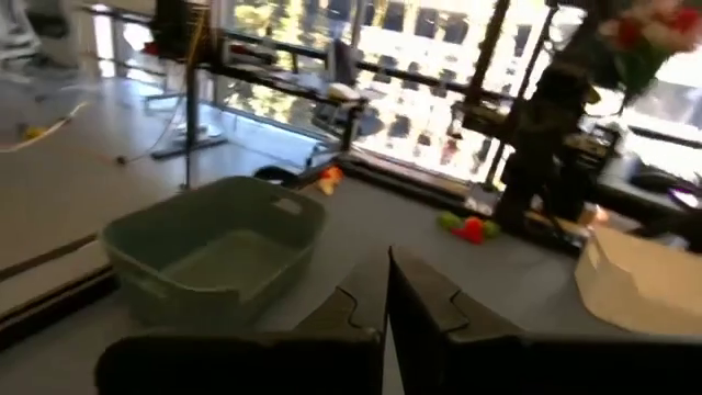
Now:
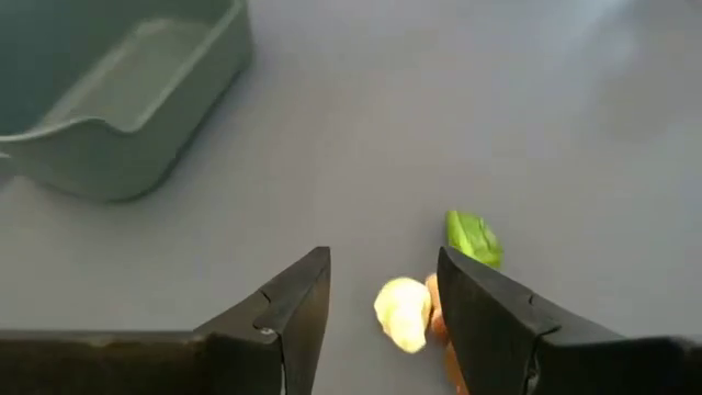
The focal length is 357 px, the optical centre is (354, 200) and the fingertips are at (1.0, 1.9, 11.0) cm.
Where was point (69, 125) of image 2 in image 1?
[225, 290]
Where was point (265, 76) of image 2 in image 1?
[312, 288]
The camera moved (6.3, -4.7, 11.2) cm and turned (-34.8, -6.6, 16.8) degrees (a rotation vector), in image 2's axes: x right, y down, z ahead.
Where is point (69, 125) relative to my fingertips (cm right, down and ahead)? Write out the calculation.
In image 1: (225, 290)
Lens distortion: small
Without the rotation = (225, 290) rotated by (34.8, 6.6, -16.8) degrees = (268, 97)
Shift in x = 268 - 69 = 199 px
Pixels from centre = 268 - 354 = -86 px
Depth = (focal length * move right - pixels from centre * move ahead) / shift = (357 * 6.3 - (-86) * 11.2) / 199 = (2249.1 - (-963.2)) / 199 = 3212.3 / 199 = 16.1 cm
Right of the camera ≈ -13.1 cm
Down from the camera ≈ -3.4 cm
From the fingertips = (right, down, depth) - fingertips = (-13.1, -3.4, 16.1) - (1.0, 1.9, 11.0) = (-14.1, -5.3, 5.1) cm
Between the fingers? no
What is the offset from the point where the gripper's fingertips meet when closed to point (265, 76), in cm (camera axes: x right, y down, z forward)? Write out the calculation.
In image 1: (312, 288)
Lens distortion: small
Without the rotation = (312, 288) rotated by (34.8, 6.6, -16.8) degrees = (348, 69)
Shift in x = 348 - 265 = 83 px
Pixels from centre = 348 - 354 = -6 px
Depth = (focal length * move right - pixels from centre * move ahead) / shift = (357 * 6.3 - (-6) * 11.2) / 83 = (2249.1 - (-67.2)) / 83 = 2316.3 / 83 = 27.9 cm
Right of the camera = (x - centre x) * depth / focal length = (265 - 354) * 27.9 / 357 = -7.0 cm
Down from the camera = (y - centre y) * depth / focal length = (76 - 200) * 27.9 / 357 = -9.7 cm
From the fingertips = (right, down, depth) - fingertips = (-7.0, -9.7, 27.9) - (1.0, 1.9, 11.0) = (-8.0, -11.6, 16.9) cm
Between the fingers? no
